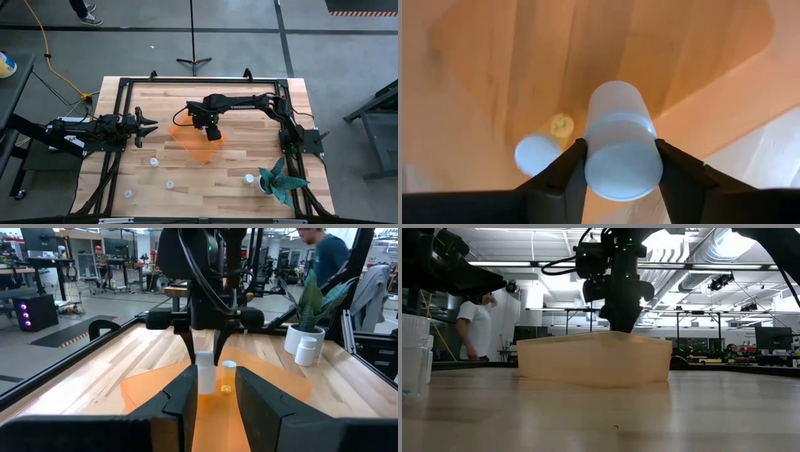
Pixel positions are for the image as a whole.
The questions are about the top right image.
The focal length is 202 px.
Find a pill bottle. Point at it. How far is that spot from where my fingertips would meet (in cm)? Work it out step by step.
Where the fingertips would meet: pixel (623, 147), depth ≈ 10.9 cm
Pill bottle: pixel (620, 141), depth ≈ 8.2 cm
Ahead = object depth - fingertip depth = 8.2 - 10.9 = -2.7 cm
Right of the fingertips ≈ -0.4 cm
Down from the fingertips ≈ -0.7 cm
Distance = √(ahead² + right² + down²) = √((-2.7)² + (-0.4)² + (-0.7)²) = 2.8 cm
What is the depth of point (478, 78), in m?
0.161
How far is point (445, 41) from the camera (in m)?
0.155
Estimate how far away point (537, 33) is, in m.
0.151
